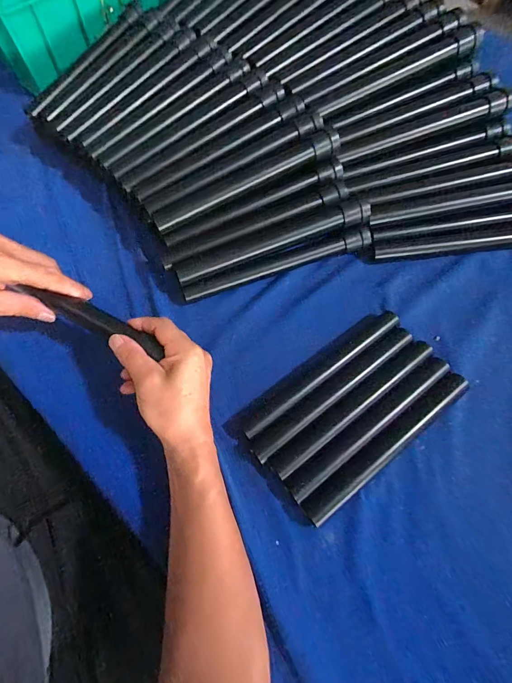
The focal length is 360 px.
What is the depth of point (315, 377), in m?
0.396
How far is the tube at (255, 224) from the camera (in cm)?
44.3
